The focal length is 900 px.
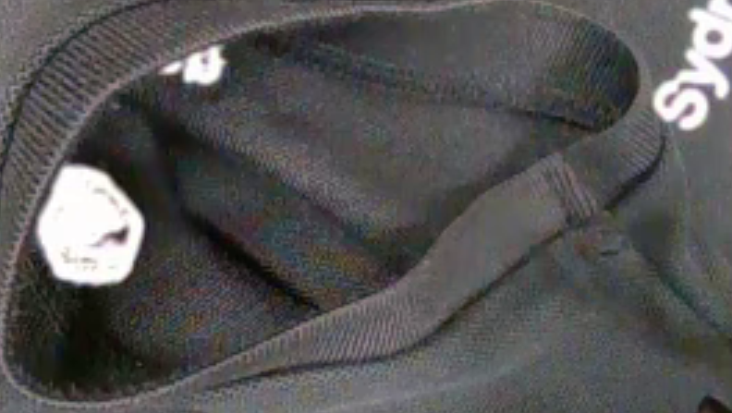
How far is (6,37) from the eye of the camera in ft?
0.47

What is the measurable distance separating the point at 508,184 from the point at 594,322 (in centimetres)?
3.0

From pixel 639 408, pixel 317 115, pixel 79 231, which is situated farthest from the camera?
pixel 639 408

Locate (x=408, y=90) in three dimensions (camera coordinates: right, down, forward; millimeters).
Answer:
(8, -22, 167)

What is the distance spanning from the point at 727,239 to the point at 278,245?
10.0 cm

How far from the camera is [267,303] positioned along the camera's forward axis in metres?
0.15

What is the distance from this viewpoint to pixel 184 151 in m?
0.15

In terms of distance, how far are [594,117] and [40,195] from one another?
0.371 ft

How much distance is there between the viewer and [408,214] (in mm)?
165

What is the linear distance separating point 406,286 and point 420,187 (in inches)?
1.13

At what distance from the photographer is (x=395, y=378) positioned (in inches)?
5.78

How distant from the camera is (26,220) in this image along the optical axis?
0.370ft

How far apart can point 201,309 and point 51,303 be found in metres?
0.03

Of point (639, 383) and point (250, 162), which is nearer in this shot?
point (250, 162)

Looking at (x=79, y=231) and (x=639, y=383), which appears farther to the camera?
(x=639, y=383)

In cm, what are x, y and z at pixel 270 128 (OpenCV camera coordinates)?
(-1.6, -1.3, 15.1)

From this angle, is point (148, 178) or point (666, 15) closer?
point (148, 178)

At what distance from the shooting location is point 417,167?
0.17 m

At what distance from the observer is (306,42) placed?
0.507ft

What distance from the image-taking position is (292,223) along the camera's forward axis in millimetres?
157

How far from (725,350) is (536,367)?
47 mm

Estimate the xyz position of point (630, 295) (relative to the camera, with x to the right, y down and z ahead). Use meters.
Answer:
(0.050, 0.016, 0.181)

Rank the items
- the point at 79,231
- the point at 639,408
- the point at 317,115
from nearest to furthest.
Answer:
the point at 79,231, the point at 317,115, the point at 639,408
